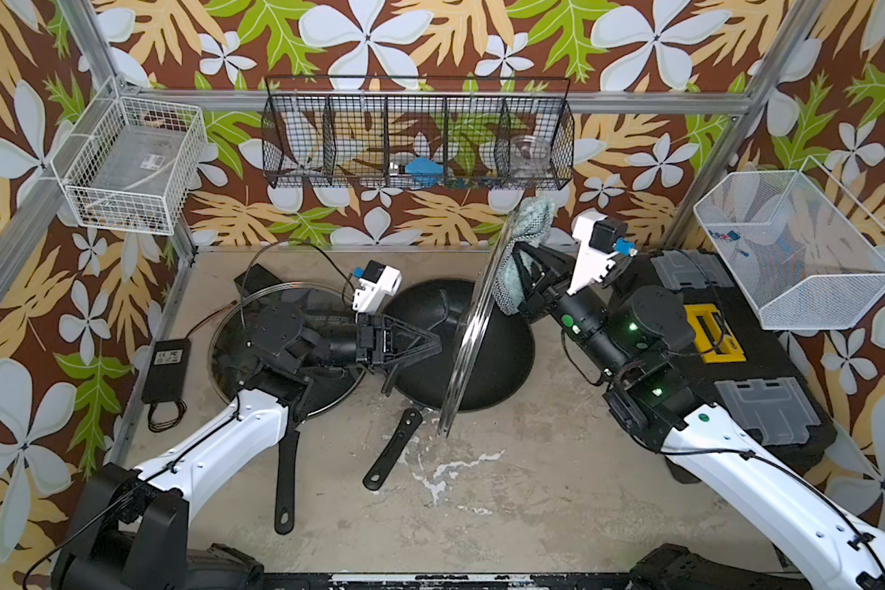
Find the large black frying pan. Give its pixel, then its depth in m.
(294, 344), 0.580 m
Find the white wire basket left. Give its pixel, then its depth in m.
(133, 166), 0.873 m
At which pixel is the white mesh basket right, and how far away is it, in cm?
(806, 255), 83.4 cm
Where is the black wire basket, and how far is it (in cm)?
(391, 134), 99.3 cm
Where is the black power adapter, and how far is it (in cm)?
(168, 373), 100.0 cm
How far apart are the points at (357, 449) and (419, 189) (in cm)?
57.5
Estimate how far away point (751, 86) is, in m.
0.943
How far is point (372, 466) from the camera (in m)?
0.783
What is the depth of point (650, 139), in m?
1.043
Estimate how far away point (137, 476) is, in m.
0.454
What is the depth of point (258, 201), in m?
1.155
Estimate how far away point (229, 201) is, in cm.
115.5
